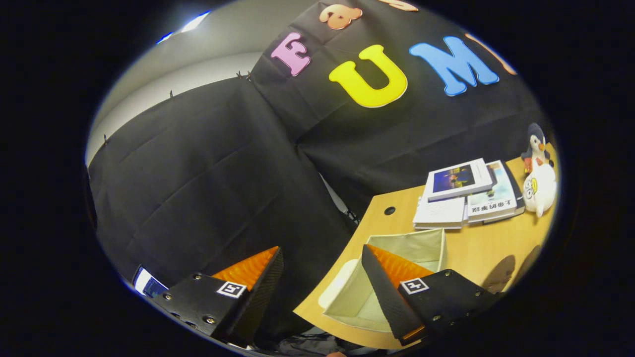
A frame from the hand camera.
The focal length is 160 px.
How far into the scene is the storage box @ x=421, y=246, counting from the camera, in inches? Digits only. 11.8
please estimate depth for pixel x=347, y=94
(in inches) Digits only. 26.7
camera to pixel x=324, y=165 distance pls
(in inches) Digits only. 40.8
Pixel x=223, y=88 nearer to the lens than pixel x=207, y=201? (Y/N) N
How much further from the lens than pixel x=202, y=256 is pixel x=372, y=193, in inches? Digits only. 16.9
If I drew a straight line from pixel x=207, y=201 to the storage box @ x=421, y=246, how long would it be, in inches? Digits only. 32.9
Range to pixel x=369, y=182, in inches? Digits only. 35.8
